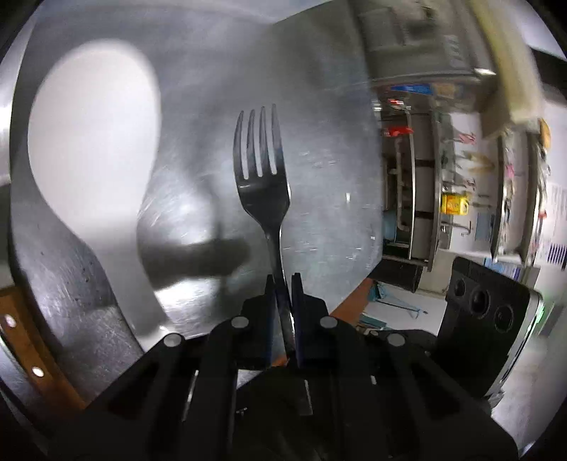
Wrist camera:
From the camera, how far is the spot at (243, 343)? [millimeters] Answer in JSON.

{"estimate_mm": 72}

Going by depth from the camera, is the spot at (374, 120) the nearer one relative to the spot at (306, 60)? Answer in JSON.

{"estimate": false}

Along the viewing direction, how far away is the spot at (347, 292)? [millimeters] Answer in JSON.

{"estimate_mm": 277}

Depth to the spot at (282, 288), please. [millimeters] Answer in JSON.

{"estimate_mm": 115}

